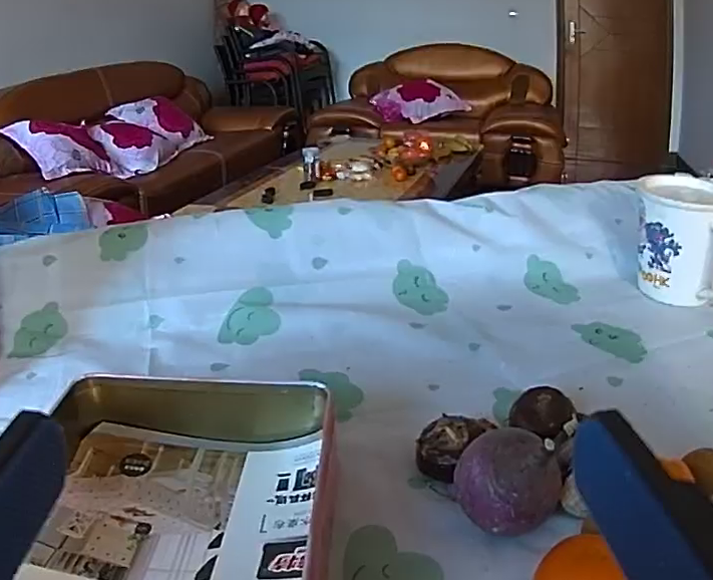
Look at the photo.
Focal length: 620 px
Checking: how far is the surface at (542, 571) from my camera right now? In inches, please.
The distance from the camera to the surface at (542, 571) is 8.8 inches.

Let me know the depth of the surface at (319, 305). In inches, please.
The surface at (319, 305) appears at a camera distance of 19.6 inches.

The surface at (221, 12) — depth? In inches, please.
The depth of the surface at (221, 12) is 170.8 inches.

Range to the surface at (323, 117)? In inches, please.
The surface at (323, 117) sits 140.9 inches from the camera.

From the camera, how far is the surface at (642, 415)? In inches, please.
Seen from the camera, the surface at (642, 415) lies at a depth of 13.8 inches.

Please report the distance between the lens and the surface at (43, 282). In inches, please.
The photo places the surface at (43, 282) at a depth of 18.6 inches.

